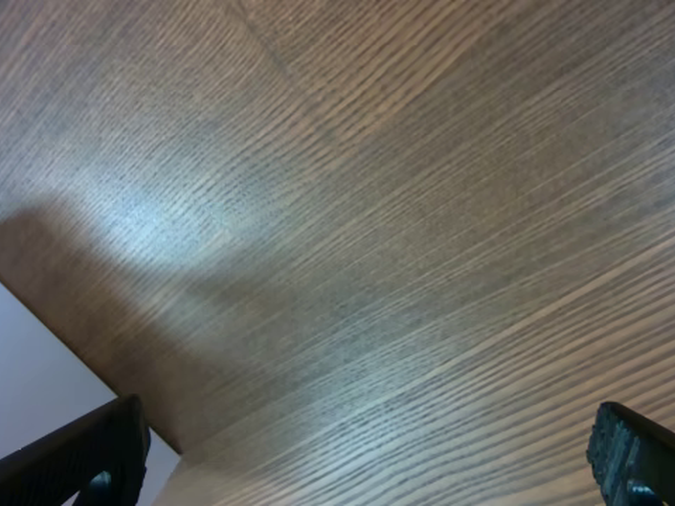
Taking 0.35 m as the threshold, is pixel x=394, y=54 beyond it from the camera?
no

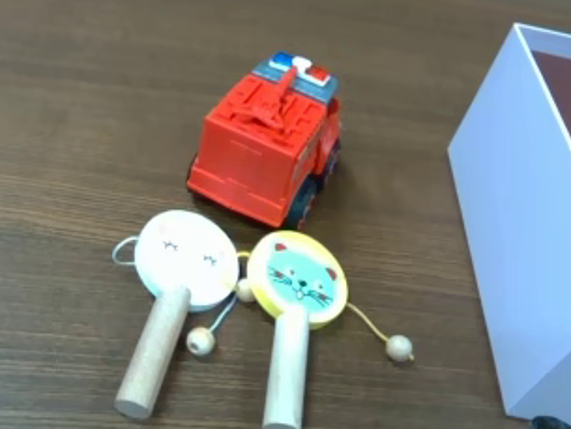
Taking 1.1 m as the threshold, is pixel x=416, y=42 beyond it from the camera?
no

